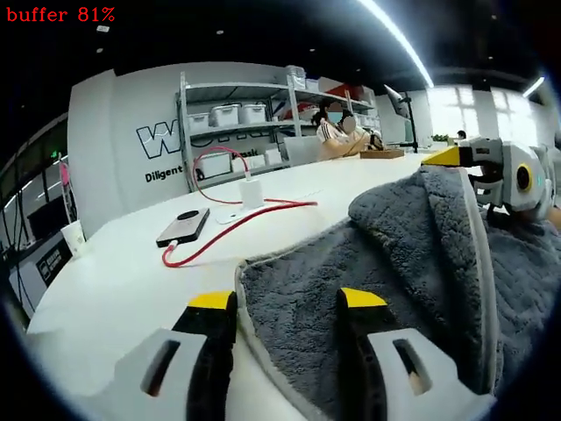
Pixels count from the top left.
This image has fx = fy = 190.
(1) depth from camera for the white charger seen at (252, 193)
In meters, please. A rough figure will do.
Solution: Approximately 0.37 m
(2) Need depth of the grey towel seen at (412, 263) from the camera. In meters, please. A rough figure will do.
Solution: Approximately 0.10 m
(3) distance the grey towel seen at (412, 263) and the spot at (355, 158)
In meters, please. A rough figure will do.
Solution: Approximately 1.27 m
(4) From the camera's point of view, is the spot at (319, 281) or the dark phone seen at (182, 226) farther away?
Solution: The dark phone seen at (182, 226)
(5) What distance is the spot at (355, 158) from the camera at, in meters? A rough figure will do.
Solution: Approximately 1.23 m
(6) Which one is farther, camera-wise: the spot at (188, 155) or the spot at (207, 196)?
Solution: The spot at (188, 155)
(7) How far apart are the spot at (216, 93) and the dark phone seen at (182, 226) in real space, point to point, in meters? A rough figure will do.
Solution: Approximately 2.29 m
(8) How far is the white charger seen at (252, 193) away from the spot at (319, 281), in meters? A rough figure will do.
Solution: Approximately 0.27 m
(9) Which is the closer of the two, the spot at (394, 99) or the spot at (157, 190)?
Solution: The spot at (394, 99)
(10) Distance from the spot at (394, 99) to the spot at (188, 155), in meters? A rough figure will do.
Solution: Approximately 2.25 m
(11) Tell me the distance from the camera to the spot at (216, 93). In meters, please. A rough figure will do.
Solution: Approximately 1.89 m
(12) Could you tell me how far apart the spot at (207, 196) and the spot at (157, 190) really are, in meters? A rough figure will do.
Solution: Approximately 2.00 m
